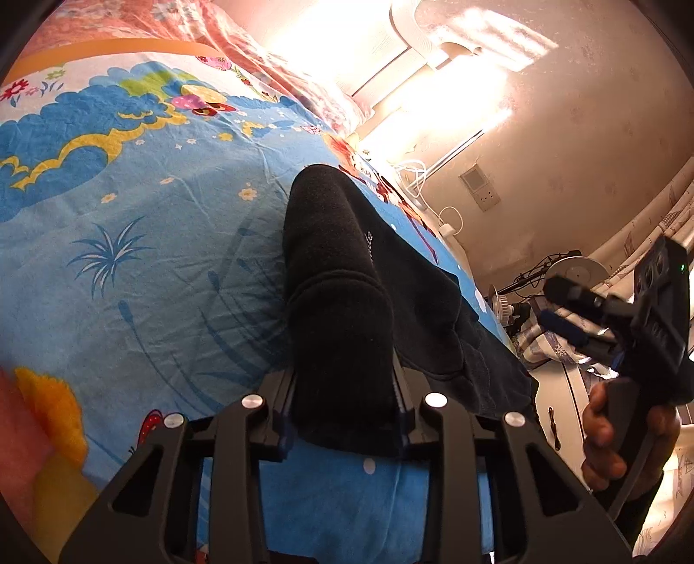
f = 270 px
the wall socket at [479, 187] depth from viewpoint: 83 cm
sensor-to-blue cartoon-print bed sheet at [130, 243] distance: 12 cm
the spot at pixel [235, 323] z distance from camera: 15 cm
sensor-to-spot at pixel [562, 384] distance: 52 cm
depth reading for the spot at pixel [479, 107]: 64 cm
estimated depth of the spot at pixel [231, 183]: 21 cm
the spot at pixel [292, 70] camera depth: 53 cm
